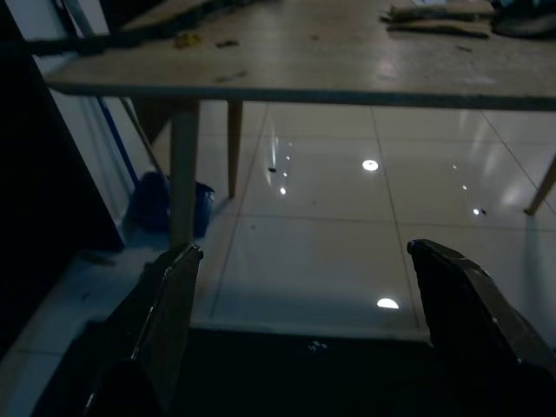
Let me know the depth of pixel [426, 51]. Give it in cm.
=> 46.1 centimetres
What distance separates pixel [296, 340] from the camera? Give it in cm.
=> 93.3 centimetres
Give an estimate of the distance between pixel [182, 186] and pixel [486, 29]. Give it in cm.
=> 53.6 centimetres
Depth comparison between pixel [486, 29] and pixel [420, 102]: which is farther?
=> pixel [486, 29]
